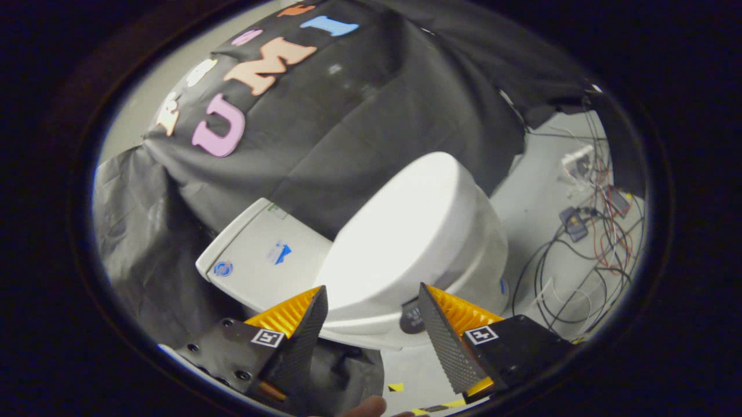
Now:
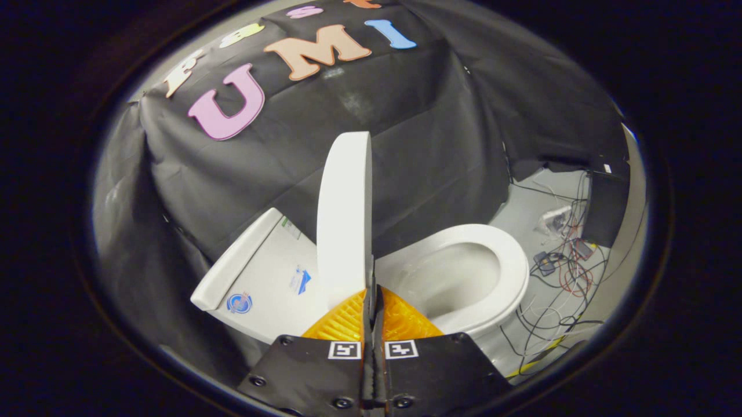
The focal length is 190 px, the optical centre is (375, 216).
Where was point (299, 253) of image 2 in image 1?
[282, 230]
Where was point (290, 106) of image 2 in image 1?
[265, 115]
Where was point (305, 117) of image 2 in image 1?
[280, 119]
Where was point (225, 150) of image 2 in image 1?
[231, 163]
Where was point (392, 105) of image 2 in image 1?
[353, 84]
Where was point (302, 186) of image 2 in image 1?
[293, 174]
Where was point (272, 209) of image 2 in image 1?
[261, 199]
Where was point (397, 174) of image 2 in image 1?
[379, 146]
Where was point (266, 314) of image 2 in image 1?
[244, 277]
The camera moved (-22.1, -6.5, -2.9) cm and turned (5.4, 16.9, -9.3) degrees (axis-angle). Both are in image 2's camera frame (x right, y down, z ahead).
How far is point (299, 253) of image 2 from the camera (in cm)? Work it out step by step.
In image 1: (282, 230)
Lens distortion: too large to triangulate
Depth by eye ≈ 42.1 cm
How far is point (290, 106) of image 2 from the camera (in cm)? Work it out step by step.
In image 1: (265, 115)
Lens distortion: too large to triangulate
Depth by eye ≈ 48.9 cm
